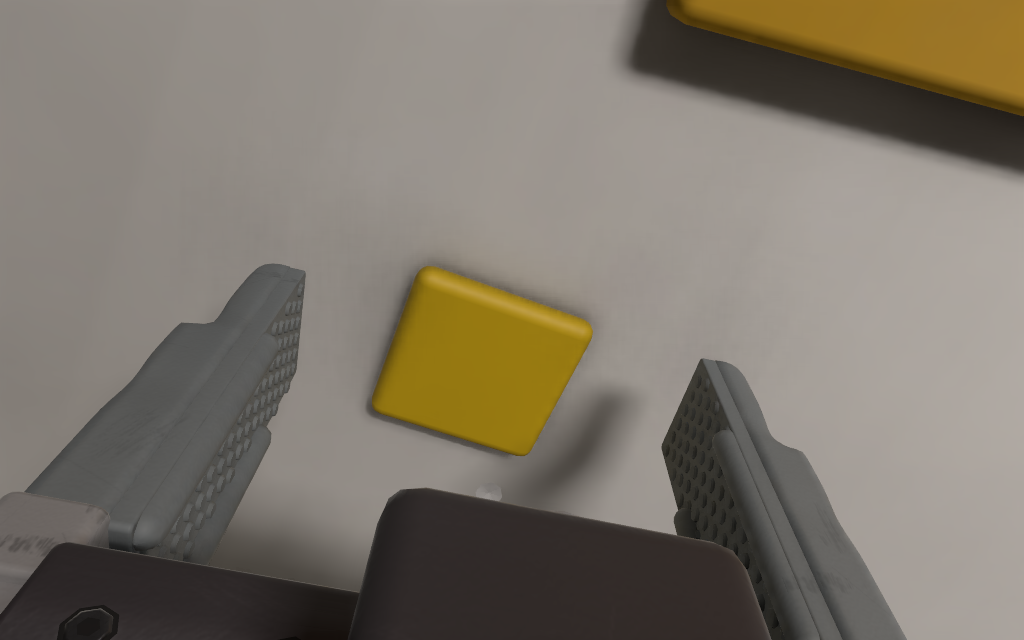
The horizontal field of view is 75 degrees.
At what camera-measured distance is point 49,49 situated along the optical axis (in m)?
0.15

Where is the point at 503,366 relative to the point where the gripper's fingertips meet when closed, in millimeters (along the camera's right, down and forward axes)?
(1, 2, 23)

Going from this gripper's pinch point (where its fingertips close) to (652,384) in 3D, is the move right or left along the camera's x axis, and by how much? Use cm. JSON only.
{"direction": "right", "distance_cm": 4.5}

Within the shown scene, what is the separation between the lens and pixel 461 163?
16.1 cm

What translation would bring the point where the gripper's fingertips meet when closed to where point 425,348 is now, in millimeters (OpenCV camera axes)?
(-19, -3, 21)

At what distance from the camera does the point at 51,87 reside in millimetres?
153

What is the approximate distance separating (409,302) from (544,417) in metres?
0.05

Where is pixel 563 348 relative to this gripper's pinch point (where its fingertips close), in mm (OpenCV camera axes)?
(18, -3, 20)

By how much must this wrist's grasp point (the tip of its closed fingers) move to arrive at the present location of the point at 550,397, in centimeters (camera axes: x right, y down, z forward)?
(1.5, 1.1, 2.9)

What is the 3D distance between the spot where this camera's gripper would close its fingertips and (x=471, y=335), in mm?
21

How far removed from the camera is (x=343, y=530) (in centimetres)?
22.7

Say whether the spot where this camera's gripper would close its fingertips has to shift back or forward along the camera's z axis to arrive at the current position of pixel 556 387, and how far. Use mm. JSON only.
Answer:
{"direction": "forward", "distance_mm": 27}

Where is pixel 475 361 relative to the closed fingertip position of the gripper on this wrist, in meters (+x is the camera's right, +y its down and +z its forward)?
(-0.006, 0.001, 0.023)

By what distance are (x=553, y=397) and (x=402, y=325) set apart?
47mm

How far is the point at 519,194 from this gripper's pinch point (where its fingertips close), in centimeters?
4.2

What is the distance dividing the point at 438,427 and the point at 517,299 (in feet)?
0.15

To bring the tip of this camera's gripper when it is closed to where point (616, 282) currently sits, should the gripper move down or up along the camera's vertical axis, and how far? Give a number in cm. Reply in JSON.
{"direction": "up", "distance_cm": 2.0}

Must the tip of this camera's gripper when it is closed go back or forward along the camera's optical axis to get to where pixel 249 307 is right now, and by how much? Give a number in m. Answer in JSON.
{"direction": "back", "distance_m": 0.030}

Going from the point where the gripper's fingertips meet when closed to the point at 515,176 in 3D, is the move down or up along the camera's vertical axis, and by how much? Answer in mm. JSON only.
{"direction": "up", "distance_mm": 45}

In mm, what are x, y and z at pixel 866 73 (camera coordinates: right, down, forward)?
(74, -51, 138)
